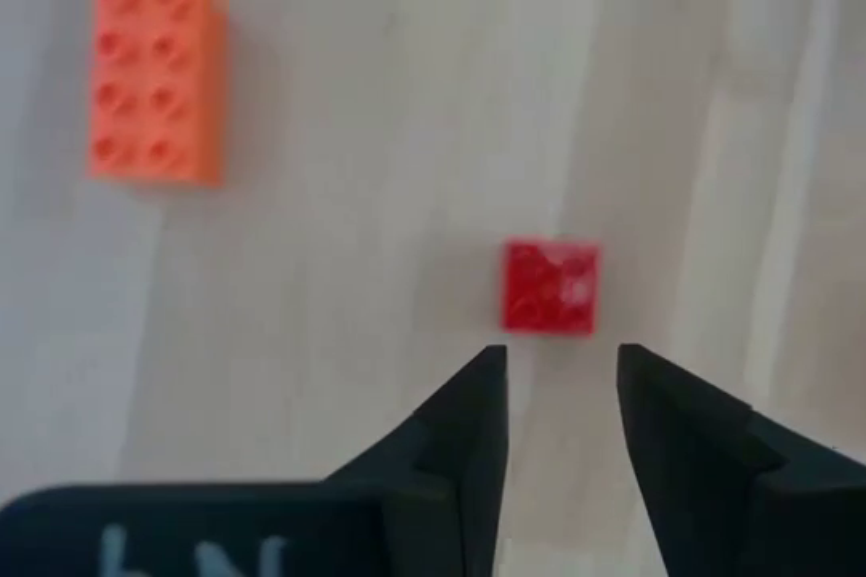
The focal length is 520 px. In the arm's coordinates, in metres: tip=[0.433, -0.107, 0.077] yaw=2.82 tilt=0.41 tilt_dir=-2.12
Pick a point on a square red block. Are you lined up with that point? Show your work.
Square red block: at (550, 289)
Where the gripper would land: (514, 346)
Error right in the picture ≈ 0.010 m
Error up in the picture ≈ 0.021 m
Picture right, in the arm's axes = (cos(yaw), sin(yaw)) = (cos(2.82), sin(2.82)) = (-0.949, 0.316)
Picture up, in the arm's axes = (-sin(yaw), cos(yaw)) = (-0.316, -0.949)
Move = error right × picture right + error up × picture up = 0.010 × (-0.949, 0.316) + 0.021 × (-0.316, -0.949) = (-0.016, -0.017) m
New position = tip + move = (0.433, -0.107) + (-0.016, -0.017) = (0.417, -0.124) m
Distance to move = √((-0.016)² + (-0.017)²) = 0.023 m
Lined up (within 0.02 m)? 0.023 ≥ 0.02, so no
